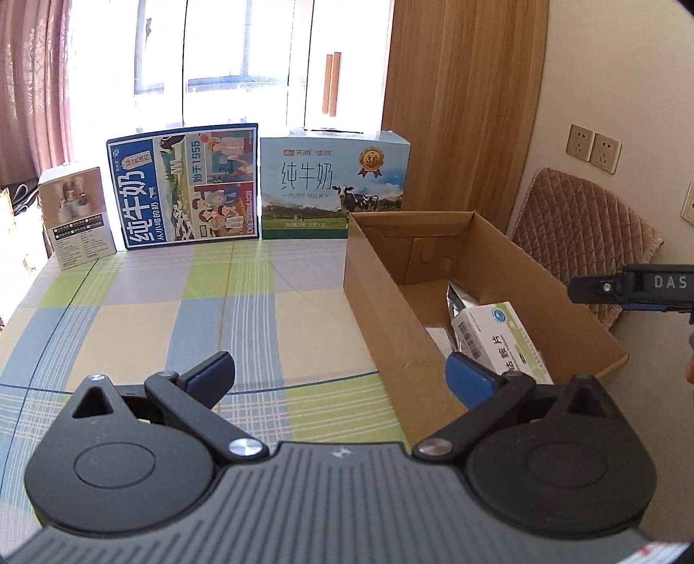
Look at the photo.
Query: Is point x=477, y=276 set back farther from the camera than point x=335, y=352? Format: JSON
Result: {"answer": true}
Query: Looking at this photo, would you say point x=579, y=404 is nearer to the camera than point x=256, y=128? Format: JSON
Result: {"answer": true}
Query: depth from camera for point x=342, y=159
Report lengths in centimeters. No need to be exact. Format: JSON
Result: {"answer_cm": 55}
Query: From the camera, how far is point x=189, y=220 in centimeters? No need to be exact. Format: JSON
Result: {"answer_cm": 55}
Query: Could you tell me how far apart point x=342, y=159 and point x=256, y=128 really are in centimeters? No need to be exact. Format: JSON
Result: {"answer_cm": 16}
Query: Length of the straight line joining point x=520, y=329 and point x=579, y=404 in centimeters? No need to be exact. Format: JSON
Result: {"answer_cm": 23}
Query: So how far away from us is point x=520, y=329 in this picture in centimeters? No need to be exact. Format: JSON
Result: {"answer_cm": 28}
